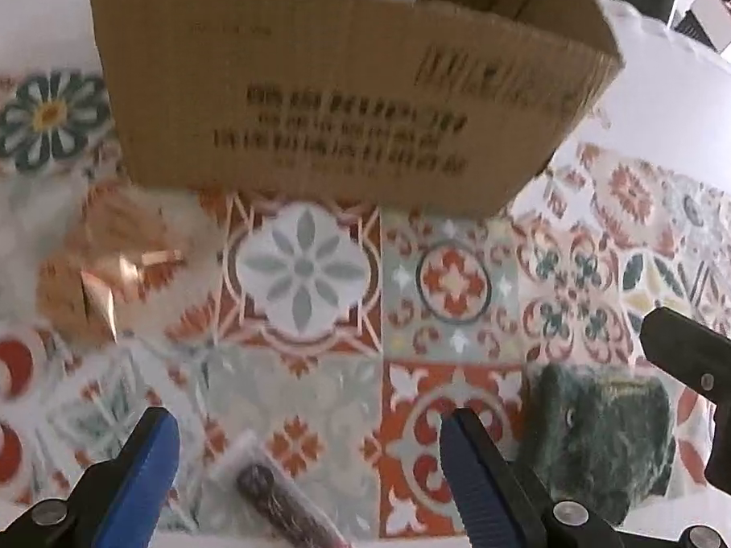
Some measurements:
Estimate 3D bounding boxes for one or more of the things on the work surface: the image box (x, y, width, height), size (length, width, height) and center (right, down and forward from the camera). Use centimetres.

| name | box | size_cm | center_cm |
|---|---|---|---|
| orange plastic package | [37, 187, 157, 160] | [9.3, 6.4, 3.6] | [-13.1, -0.8, 23.6] |

